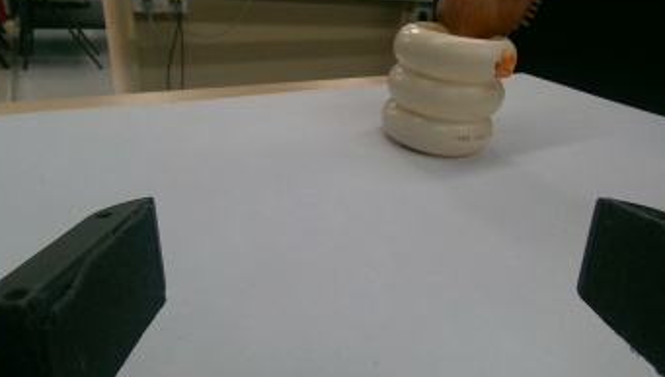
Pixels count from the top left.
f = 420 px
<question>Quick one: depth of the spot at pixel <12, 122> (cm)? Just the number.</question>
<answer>34.5</answer>
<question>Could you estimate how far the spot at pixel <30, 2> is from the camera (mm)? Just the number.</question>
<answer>2849</answer>
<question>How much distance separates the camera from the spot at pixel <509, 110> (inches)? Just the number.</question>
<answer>21.1</answer>
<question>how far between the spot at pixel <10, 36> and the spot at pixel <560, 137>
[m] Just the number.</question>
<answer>3.982</answer>
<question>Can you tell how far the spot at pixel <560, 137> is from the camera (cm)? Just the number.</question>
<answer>46.5</answer>
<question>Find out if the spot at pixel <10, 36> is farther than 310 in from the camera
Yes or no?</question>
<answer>no</answer>
